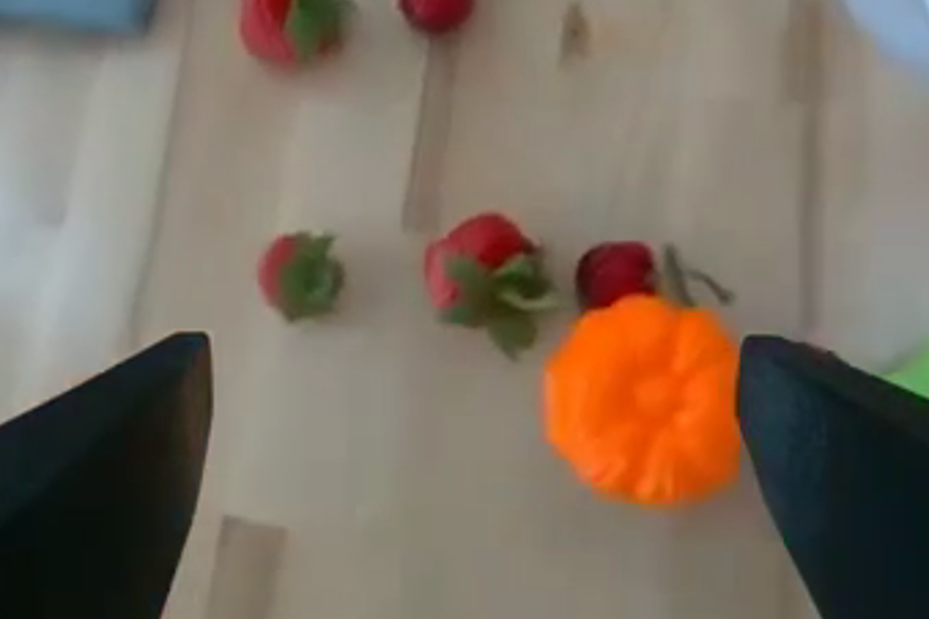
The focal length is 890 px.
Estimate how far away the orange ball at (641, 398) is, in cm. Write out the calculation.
True size ≈ 5.1 cm
Edge pixels: (641, 291), (641, 502)
Apparent size = 502 - 291 = 211 px
Distance = focal length * true size / apparent size = 890 * 5.1 / 211 = 21.5 cm
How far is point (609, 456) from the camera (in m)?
0.213
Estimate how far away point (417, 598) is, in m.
0.255
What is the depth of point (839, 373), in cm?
9.2
